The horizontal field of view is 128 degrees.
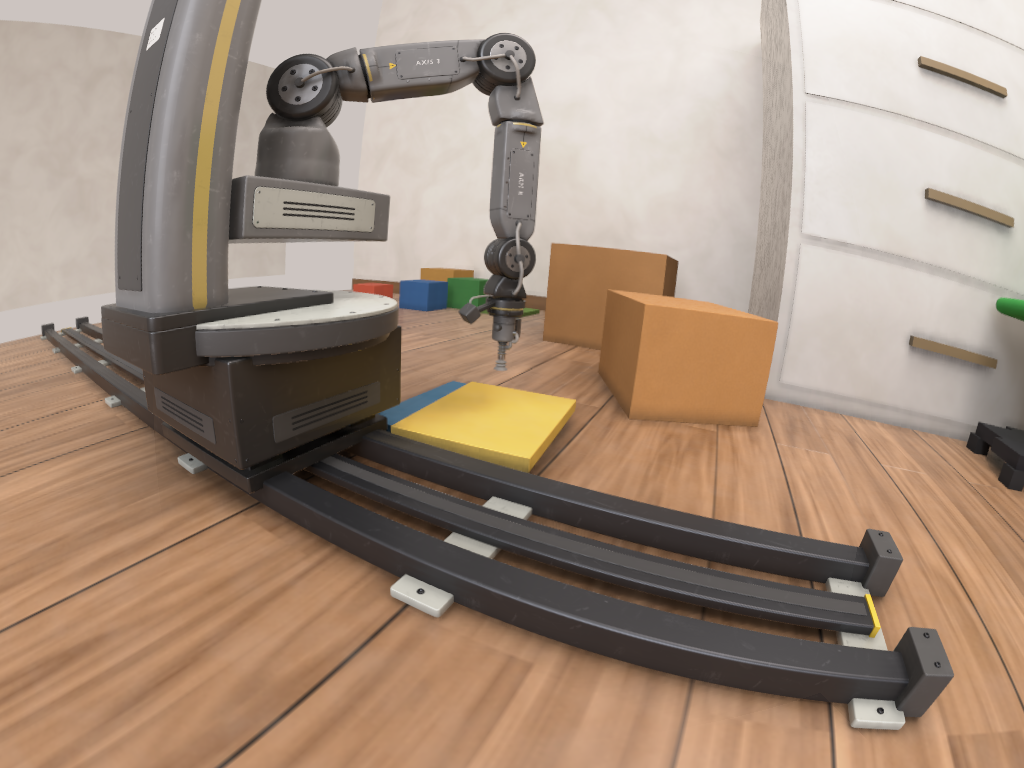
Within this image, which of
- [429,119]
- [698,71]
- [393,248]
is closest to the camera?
[698,71]

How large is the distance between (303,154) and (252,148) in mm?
5408

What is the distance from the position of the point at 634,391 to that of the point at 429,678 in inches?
30.56

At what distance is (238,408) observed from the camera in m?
0.459

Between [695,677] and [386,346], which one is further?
[386,346]

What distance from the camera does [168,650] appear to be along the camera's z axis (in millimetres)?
279

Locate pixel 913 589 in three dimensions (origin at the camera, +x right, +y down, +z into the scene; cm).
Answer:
(53.5, 27.4, 39.7)

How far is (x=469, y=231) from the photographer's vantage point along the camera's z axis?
3027 mm

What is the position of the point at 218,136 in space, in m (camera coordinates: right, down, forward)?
(-0.339, -0.286, 0.397)

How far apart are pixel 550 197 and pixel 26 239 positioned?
15.260 ft

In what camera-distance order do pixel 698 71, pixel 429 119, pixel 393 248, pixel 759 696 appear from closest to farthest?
pixel 759 696, pixel 698 71, pixel 429 119, pixel 393 248

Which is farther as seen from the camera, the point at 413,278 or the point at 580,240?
the point at 413,278

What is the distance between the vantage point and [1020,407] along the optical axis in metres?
0.834

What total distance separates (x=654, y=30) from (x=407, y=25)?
78.11 inches

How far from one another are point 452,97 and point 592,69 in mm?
1041

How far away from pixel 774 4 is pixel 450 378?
6.307 feet

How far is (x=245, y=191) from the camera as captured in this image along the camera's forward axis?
0.453 metres

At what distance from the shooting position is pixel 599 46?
2341mm

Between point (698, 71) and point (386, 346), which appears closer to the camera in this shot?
point (386, 346)

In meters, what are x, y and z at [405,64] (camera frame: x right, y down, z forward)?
(-0.169, -0.506, 0.587)

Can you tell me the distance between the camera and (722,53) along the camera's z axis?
6.708 feet

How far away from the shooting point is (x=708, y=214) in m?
2.357

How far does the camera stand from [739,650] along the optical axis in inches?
12.31
